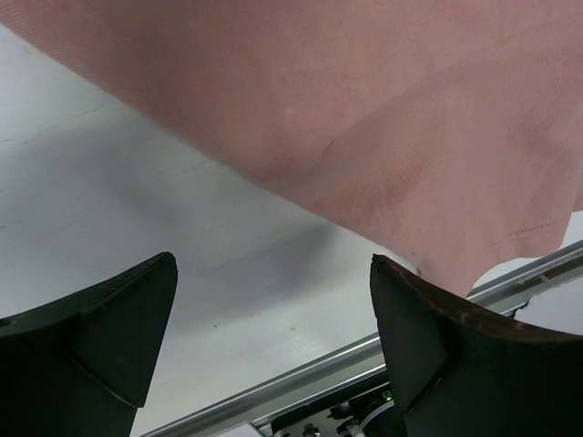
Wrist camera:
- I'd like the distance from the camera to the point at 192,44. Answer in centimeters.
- 11.5 cm
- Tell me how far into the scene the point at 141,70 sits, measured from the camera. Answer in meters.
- 0.116 m
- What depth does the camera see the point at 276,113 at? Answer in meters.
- 0.135 m
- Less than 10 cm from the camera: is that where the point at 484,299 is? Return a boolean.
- false
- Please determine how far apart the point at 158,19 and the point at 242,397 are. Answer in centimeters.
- 25.5 cm
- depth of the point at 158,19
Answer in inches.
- 4.3 in
